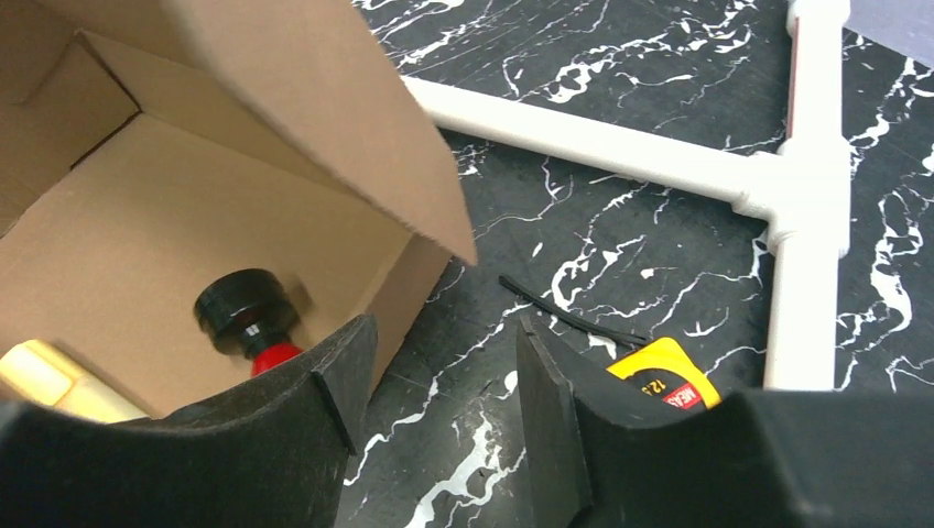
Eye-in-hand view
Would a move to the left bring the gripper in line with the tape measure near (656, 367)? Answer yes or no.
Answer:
no
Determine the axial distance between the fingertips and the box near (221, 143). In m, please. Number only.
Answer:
0.178
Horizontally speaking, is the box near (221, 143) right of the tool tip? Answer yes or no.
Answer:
no
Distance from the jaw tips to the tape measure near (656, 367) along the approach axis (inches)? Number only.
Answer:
0.7
